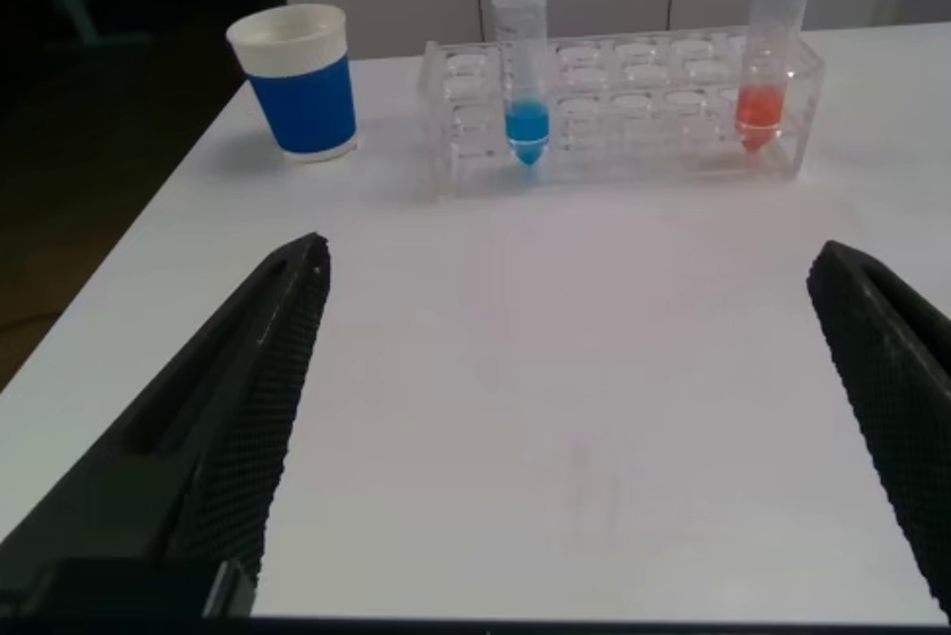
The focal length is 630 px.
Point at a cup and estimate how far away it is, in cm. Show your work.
Pixel: (289, 88)
Edge pixels: (284, 6), (299, 161)
Span in pixels = sqrt((299 - 284)^2 + (161 - 6)^2) = 156 px
Actual span: about 10.9 cm
Distance from the camera = focal length * actual span / span in pixels = 630 * 10.9 / 156 = 44.0 cm
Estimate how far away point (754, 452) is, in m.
0.260
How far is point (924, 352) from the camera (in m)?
0.088
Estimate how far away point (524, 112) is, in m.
0.390
